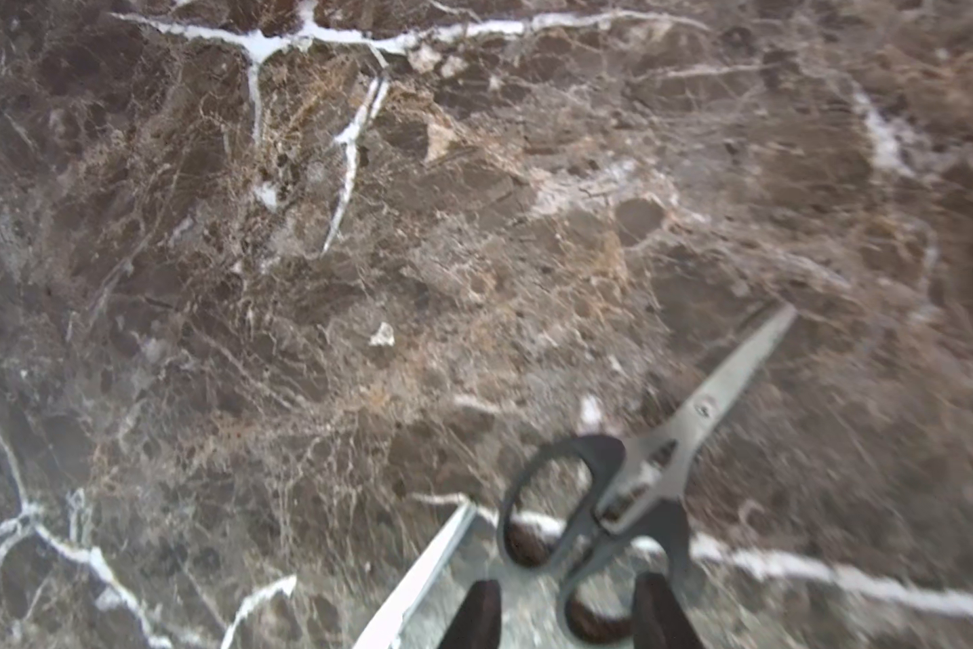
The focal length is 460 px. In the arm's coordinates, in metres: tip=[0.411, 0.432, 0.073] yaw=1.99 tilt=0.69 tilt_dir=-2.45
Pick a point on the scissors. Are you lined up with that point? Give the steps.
Scissors: at (613, 457)
Going straight down, the gripper lands at: (595, 550)
Gap right in the picture ≈ 0.006 m
Gap up in the picture ≈ 0.027 m
Picture right, in the arm's axes = (cos(yaw), sin(yaw)) = (cos(1.99), sin(1.99)) = (-0.407, 0.913)
Picture up, in the arm's axes = (-sin(yaw), cos(yaw)) = (-0.913, -0.407)
Move = gap right · picture right + gap up · picture up = 0.006 · (-0.407, 0.913) + 0.027 · (-0.913, -0.407) = (-0.027, -0.006) m
Target = tip + move = (0.411, 0.432) + (-0.027, -0.006) = (0.384, 0.426) m
Length of the move = √((-0.027)² + (-0.006)²) = 0.028 m
Lined up (within 0.02 m)? 0.028 ≥ 0.02, so no
